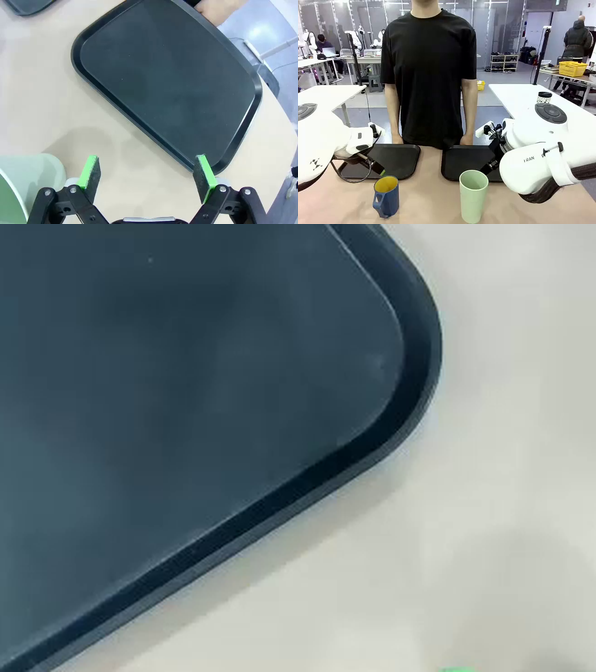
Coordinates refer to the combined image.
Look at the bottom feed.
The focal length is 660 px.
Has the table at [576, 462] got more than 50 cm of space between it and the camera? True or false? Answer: false
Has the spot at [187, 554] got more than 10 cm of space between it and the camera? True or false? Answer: true
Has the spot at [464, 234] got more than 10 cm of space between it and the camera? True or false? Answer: true
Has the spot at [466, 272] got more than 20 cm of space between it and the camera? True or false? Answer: true
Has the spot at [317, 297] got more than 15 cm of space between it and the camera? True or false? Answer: true
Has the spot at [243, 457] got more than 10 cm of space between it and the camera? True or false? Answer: true
